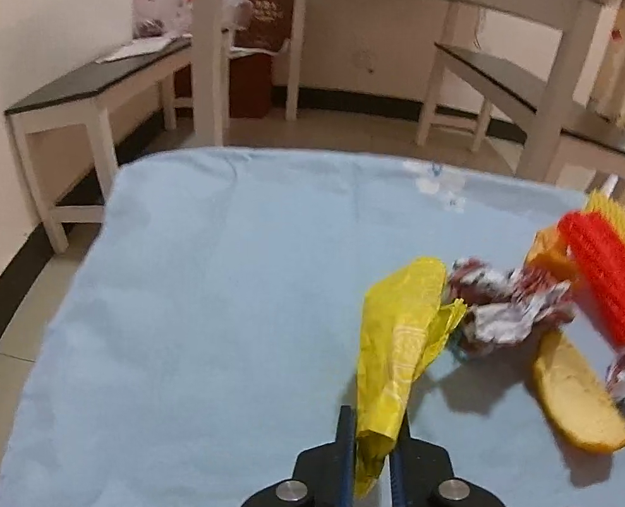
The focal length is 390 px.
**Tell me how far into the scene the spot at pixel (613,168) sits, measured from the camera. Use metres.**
Approx. 0.667 metres

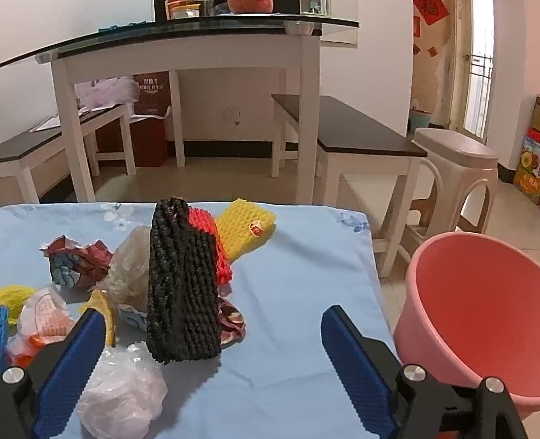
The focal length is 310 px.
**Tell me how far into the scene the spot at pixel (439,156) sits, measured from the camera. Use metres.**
Approx. 0.873 metres

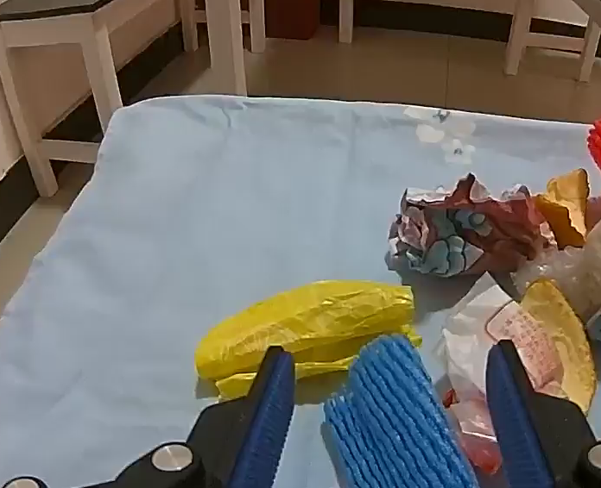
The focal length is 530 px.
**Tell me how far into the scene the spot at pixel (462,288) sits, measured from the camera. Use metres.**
Approx. 0.264 metres

